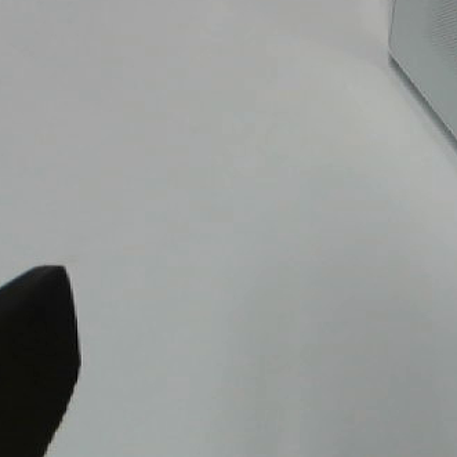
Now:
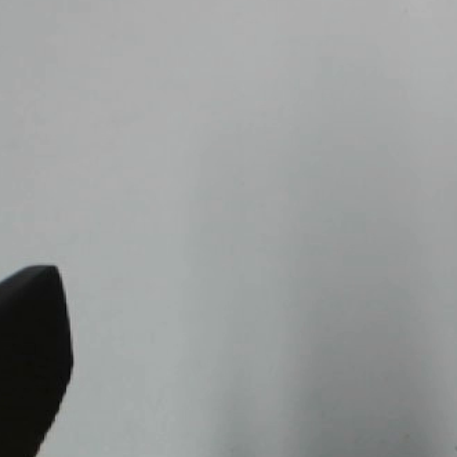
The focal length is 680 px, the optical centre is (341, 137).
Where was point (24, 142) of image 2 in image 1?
[90, 254]
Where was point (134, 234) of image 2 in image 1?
[178, 340]
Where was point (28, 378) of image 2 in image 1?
on the gripper
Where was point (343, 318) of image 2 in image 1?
[367, 431]
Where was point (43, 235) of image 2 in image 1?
[97, 336]
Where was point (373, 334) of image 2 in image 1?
[395, 449]
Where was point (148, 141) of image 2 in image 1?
[198, 258]
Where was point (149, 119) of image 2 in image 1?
[201, 239]
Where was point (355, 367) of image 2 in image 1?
out of view
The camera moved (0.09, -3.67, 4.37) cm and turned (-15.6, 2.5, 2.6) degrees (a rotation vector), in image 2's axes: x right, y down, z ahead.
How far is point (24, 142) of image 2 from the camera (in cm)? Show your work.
In image 1: (90, 254)
Lens distortion: small
Corrected for the turn = (90, 254) rotated by (15.6, -2.5, -2.6) degrees = (60, 80)
Disparity in y = 80 − 142 = -62 px
Pixels from centre = 80 − 137 = -57 px
Depth = (focal length × move down − pixels from centre × move ahead) ÷ disparity = (680 × (-3.67) − (-57) × 4.37) ÷ (-62) = (-2495.6 − (-249.09)) ÷ (-62) = -2246.51 ÷ (-62) = 36.2 cm
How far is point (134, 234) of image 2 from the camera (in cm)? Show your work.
In image 1: (178, 340)
Lens distortion: small
Corrected for the turn = (178, 340) rotated by (15.6, -2.5, -2.6) degrees = (159, 158)
Disparity in y = 158 − 234 = -76 px
Pixels from centre = 158 − 137 = 21 px
Depth = (focal length × move down − pixels from centre × move ahead) ÷ disparity = (680 × (-3.67) − 21 × 4.37) ÷ (-76) = (-2495.6 − 91.77) ÷ (-76) = -2587.37 ÷ (-76) = 34.0 cm
